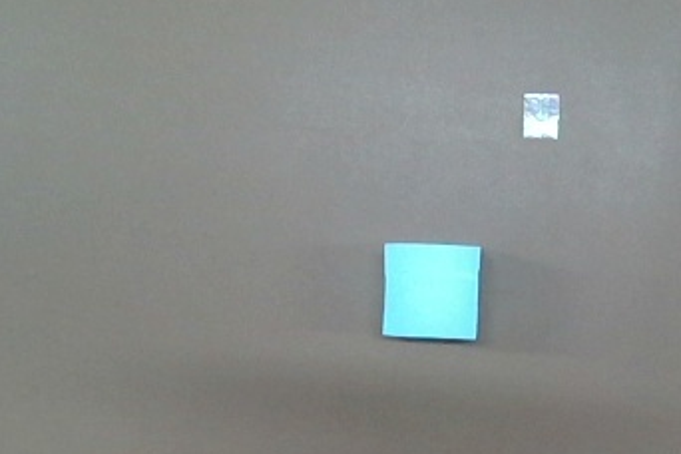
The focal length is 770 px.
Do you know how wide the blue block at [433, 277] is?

6.3 cm.

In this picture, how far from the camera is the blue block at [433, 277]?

51.9 cm.

